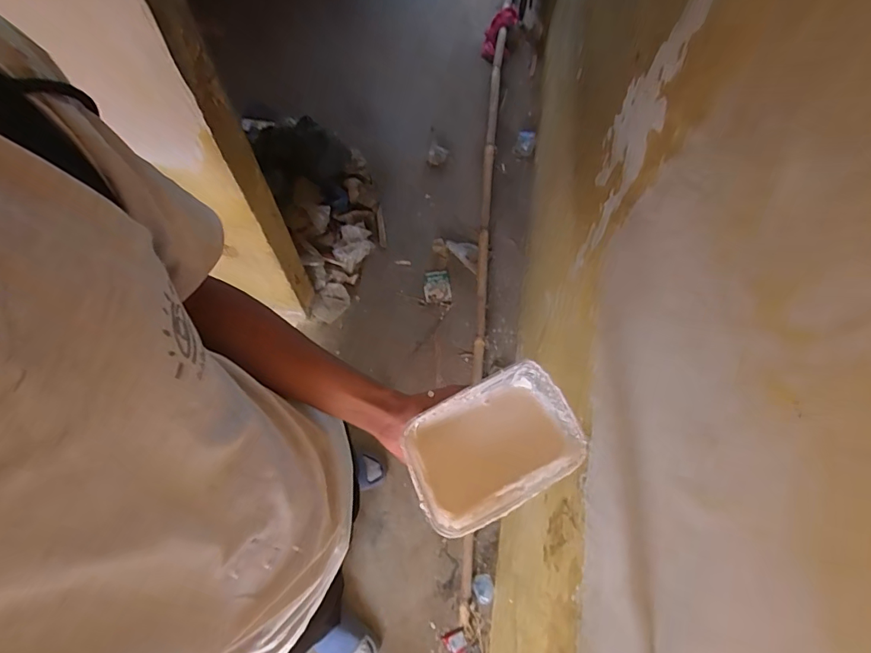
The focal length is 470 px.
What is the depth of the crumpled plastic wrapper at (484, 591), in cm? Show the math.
Edges: (483, 573), (483, 606)
Physical size ≈ 9.2 cm
Size in the image = 606 - 573 = 33 px
Distance = focal length * physical size / size in the image = 470 * 9.2 / 33 = 131.0 cm
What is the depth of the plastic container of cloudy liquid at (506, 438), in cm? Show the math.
Edges: (415, 492), (569, 405)
Physical size ≈ 17.8 cm
Size in the image = sqrt((569 - 415)^2 + (492 - 405)^2) = 177 px
Distance = focal length * physical size / size in the image = 470 * 17.8 / 177 = 47.3 cm
